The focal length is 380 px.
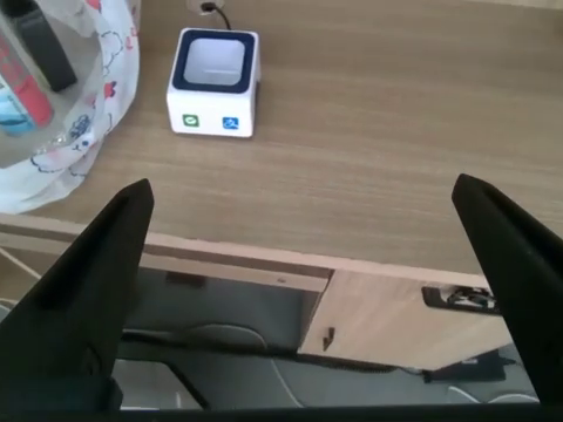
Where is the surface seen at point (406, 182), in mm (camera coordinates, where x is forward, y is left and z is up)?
(442, -143, 33)

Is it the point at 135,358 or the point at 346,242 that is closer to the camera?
the point at 346,242

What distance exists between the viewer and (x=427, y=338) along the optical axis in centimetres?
69.5

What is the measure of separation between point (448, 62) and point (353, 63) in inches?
5.47

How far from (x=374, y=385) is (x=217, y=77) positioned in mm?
912

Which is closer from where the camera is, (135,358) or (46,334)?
(46,334)

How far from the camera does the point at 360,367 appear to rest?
1039 mm

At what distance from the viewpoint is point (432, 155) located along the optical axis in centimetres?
46.4

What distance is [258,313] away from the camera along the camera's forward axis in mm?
1080

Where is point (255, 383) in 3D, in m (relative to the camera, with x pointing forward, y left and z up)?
(0.992, 0.069, -0.450)

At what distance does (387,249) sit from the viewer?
39.8 cm

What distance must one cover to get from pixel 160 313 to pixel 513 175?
92.5 cm

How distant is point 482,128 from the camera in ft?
1.613

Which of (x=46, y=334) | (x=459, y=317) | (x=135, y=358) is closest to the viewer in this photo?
(x=46, y=334)

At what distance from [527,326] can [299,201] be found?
338 mm

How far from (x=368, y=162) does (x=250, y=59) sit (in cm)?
18.2

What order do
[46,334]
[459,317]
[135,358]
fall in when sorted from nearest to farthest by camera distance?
[46,334]
[459,317]
[135,358]

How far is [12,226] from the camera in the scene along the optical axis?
488 millimetres

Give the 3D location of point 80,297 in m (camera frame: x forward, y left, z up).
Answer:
(0.076, 0.041, -0.017)

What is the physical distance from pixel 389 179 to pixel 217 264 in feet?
0.766

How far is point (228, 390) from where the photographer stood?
3.222 ft

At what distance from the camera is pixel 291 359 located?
1028 millimetres

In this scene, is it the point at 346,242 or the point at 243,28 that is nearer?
the point at 346,242
